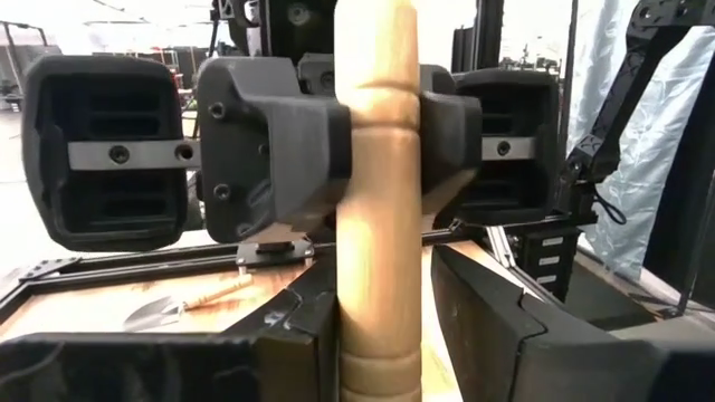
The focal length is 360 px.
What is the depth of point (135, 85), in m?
0.126
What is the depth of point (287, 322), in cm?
6.2
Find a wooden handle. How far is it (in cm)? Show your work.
Position in the image: (375, 22)
Edge pixels: (342, 201), (419, 200)
Size in pixels = √((419 - 342)² + (201 - 200)²) = 77 px
Physical size ≈ 1.7 cm
Depth = focal length × physical size / size in pixels = 360 × 1.7 / 77 = 7.9 cm
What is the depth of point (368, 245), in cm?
7.5
